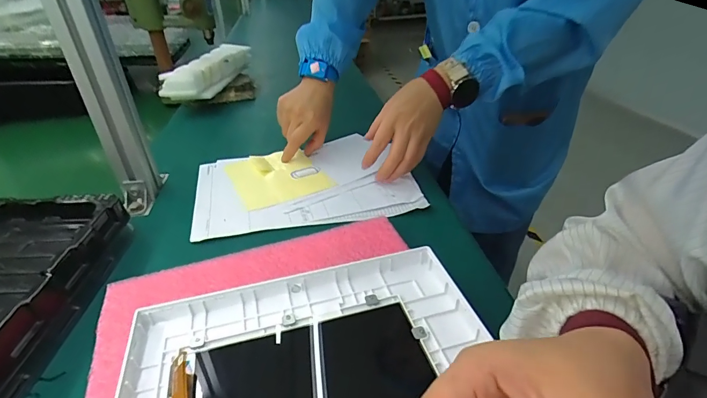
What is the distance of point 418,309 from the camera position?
0.32 metres

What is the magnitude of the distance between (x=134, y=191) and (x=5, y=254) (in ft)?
0.49

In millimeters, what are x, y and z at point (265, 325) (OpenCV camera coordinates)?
(-70, 101, 307)

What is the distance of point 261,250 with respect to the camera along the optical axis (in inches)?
15.80

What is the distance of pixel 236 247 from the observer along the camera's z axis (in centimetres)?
45.2

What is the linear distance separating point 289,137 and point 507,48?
1.077 ft

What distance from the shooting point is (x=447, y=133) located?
0.79 meters

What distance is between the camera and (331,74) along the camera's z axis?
2.014 feet

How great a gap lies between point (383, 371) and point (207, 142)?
2.410 feet

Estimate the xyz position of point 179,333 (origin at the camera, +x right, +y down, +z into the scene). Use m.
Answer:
(-0.137, 0.106, 0.303)

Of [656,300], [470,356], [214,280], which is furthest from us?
[214,280]

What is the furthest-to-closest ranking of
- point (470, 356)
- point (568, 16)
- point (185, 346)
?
point (568, 16)
point (185, 346)
point (470, 356)

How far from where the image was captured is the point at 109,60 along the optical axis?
444mm

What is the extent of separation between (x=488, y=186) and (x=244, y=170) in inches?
18.42

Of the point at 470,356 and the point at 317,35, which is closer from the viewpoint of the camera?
the point at 470,356

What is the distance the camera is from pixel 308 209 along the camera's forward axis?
49.6 cm

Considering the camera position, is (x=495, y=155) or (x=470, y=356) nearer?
(x=470, y=356)

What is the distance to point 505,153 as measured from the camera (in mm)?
753

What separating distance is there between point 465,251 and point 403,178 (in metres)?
0.17

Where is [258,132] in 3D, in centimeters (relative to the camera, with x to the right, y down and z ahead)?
(-18.1, -12.7, 73.4)

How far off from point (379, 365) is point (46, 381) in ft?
2.76

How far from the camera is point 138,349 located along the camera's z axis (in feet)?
0.93
